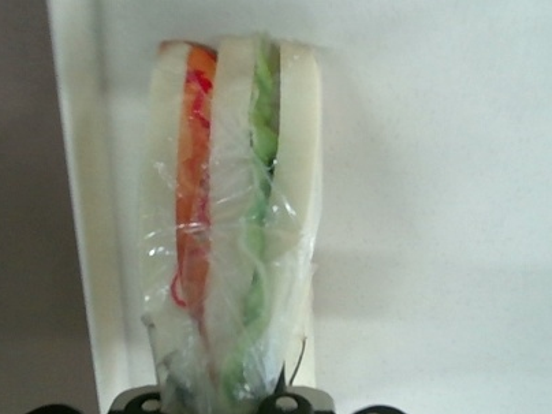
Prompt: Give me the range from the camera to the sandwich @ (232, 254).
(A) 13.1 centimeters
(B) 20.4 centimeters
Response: (A)

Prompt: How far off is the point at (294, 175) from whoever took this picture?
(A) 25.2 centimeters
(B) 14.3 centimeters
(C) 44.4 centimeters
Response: (B)

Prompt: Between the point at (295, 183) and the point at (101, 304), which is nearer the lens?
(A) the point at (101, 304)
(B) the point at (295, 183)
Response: (B)

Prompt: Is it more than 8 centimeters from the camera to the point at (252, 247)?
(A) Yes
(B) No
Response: (A)

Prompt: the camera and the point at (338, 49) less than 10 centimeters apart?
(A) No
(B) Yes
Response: (A)

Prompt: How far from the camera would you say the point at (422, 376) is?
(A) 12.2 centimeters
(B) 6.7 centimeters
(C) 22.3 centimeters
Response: (C)

